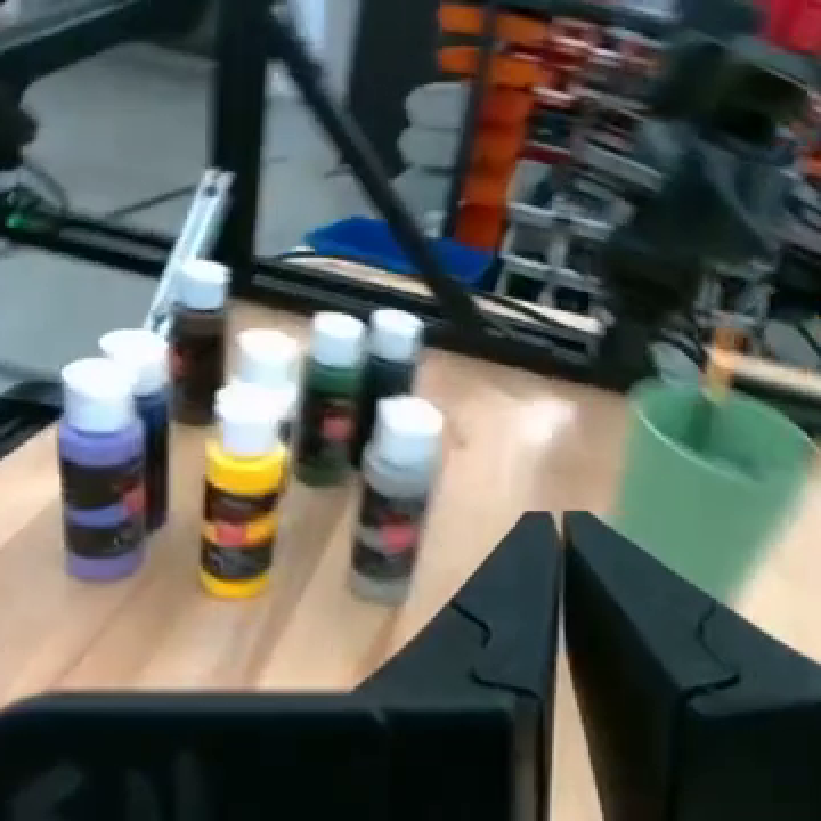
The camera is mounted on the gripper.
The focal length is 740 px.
To narrow the gap between the white cap at (96, 379) and the yellow bottle at (242, 448) by nudging only the yellow bottle at (242, 448), which side of the yellow bottle at (242, 448) do you touch, right or left, in the camera's view?
Answer: right
Scanning the image column by column from right to left, which do you reach first, the white cap at (96, 379) or the yellow bottle at (242, 448)?
Answer: the yellow bottle
If a printed copy of the photo were rotated by 180 degrees once, where would the cup at (694, 509) be, right or left?
Answer: left
Measuring in pixels up from the bottom edge of the photo, is the cup at (694, 509) at a lesser height than the white cap at (96, 379)?
Answer: yes
